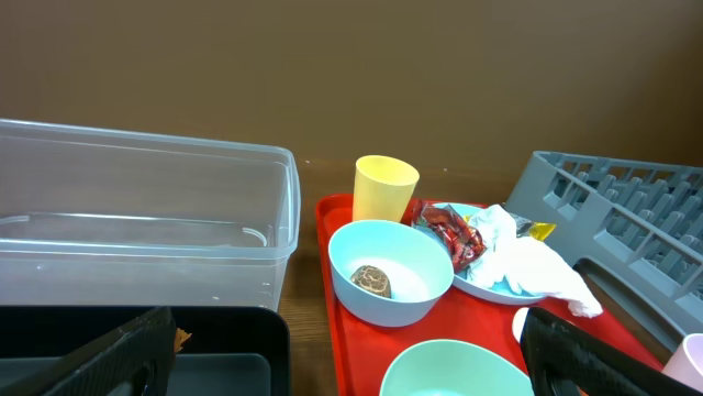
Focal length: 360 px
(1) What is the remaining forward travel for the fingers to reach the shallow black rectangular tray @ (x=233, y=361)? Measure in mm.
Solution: about 114 millimeters
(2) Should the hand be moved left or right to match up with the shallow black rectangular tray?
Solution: left
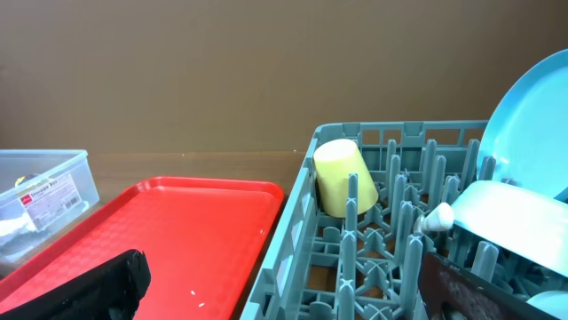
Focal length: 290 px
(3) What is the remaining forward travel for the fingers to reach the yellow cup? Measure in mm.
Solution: about 246 millimeters
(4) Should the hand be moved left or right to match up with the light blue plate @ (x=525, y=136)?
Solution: right
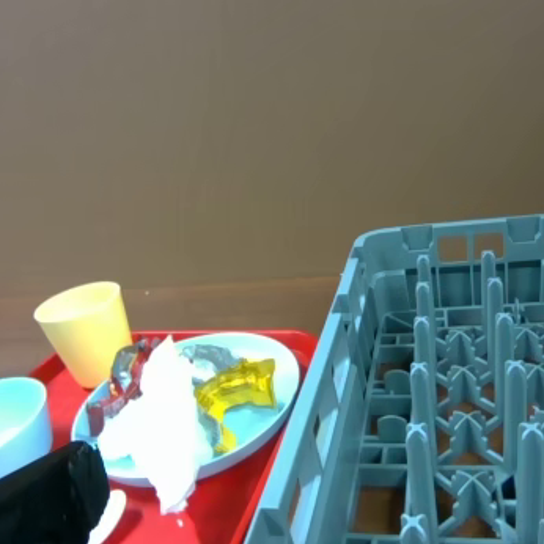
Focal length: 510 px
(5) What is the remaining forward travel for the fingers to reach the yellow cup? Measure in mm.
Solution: about 313 millimeters
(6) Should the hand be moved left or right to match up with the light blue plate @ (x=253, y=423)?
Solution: left
